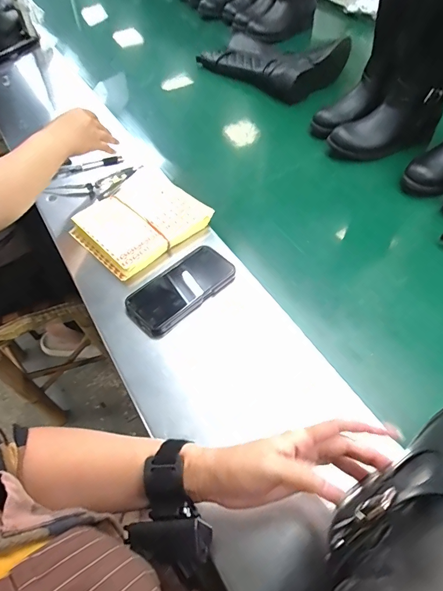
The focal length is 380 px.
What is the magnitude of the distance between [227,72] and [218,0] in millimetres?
428

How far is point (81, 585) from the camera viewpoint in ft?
0.694

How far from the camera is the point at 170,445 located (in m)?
0.348

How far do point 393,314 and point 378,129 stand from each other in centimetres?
41.0

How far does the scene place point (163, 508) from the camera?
33.0 centimetres

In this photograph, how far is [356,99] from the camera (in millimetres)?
839

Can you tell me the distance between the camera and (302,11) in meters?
1.186

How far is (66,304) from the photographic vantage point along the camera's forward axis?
0.871m

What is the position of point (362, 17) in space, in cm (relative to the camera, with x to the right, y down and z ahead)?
(43.1, -85.5, 125.5)

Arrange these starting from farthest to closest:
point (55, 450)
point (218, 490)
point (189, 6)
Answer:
point (189, 6)
point (55, 450)
point (218, 490)

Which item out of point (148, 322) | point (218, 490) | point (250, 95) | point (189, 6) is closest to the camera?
point (218, 490)

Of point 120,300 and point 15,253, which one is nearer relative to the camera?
point 120,300

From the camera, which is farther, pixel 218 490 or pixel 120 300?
pixel 120 300

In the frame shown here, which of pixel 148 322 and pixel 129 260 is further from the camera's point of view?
pixel 129 260

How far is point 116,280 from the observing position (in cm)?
60.6

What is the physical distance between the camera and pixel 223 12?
1.312m

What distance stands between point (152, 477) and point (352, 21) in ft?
4.822

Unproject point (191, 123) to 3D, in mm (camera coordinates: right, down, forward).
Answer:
(-114, -625, 1446)

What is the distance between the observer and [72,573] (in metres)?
0.216

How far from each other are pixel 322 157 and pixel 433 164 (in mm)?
226

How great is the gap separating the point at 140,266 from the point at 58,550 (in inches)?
16.96

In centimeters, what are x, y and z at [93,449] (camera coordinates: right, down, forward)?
(-12.1, 14.6, 35.0)

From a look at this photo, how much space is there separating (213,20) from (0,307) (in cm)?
120.4
